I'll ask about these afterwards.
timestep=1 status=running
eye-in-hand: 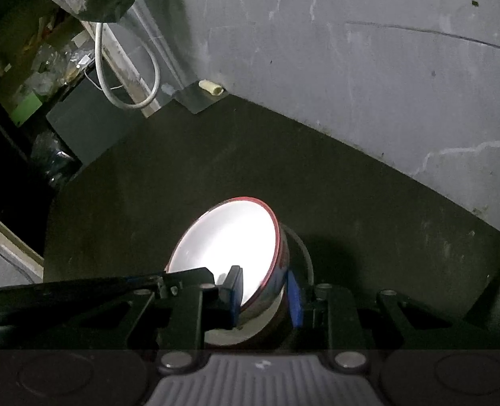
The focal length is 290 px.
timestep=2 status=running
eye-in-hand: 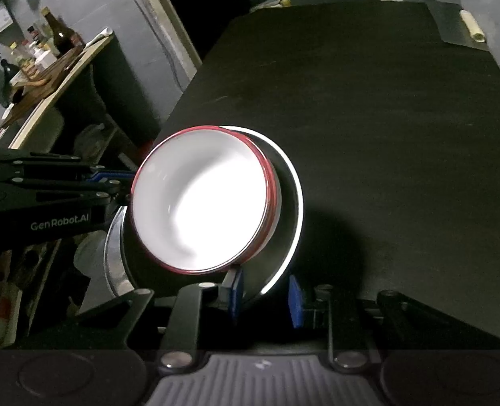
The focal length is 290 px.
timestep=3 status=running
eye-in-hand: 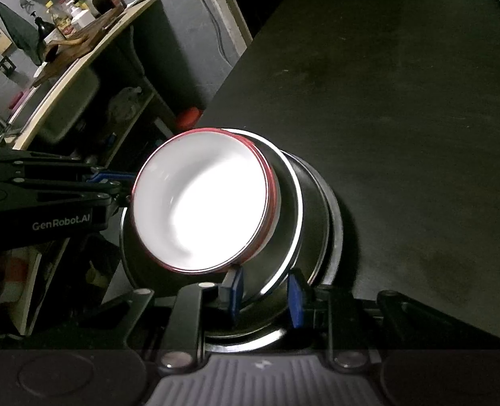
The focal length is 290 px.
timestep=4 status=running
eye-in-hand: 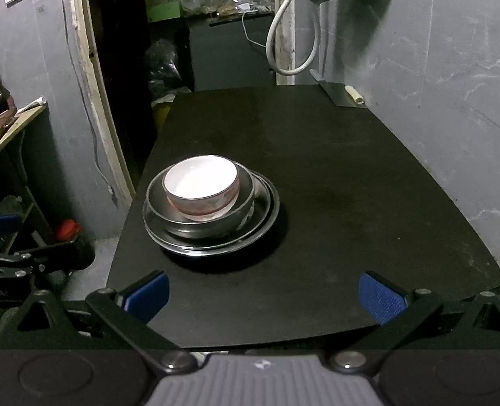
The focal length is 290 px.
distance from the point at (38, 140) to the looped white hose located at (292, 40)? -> The distance is about 111 centimetres.
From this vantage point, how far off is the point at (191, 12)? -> Somewhere near 177 centimetres.
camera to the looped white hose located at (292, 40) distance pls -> 93 centimetres from the camera.
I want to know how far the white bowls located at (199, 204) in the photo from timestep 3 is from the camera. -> Somewhere near 17 centimetres.
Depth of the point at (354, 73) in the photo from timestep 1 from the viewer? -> I'd say 23 centimetres.
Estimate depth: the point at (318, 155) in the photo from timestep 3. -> Approximately 26 centimetres.
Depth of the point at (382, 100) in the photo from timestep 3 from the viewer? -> It's roughly 27 centimetres from the lens.
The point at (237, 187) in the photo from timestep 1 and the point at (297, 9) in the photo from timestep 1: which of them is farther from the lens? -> It would be the point at (237, 187) in the photo from timestep 1.
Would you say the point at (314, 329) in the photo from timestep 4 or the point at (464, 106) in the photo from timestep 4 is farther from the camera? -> The farther one is the point at (464, 106) in the photo from timestep 4.
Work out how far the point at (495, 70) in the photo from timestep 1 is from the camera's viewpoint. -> Depth: 12 centimetres.
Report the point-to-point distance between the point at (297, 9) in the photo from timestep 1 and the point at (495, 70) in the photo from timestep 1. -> Best guess: 18 centimetres.
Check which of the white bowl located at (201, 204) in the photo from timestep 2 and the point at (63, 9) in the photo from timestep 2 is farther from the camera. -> The point at (63, 9) in the photo from timestep 2, by depth.
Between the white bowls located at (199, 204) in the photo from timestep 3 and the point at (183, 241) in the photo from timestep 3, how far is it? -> Best guess: 2 centimetres.
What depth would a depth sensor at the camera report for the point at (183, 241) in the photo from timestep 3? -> The camera is 16 centimetres from the point at (183, 241) in the photo from timestep 3.
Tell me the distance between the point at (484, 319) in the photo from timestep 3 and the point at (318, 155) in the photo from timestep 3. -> That's roughly 20 centimetres.
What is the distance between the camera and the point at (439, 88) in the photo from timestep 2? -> It's 29 centimetres away.
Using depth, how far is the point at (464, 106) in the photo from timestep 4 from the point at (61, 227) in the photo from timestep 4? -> It comes to 148 centimetres.
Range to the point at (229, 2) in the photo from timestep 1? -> Approximately 31 centimetres.
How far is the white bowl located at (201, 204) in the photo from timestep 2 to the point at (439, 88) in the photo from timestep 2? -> I'd say 31 centimetres.
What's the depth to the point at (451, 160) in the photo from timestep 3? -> It's roughly 21 centimetres from the lens.
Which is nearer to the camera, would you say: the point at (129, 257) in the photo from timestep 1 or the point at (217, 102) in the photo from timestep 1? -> The closer one is the point at (129, 257) in the photo from timestep 1.
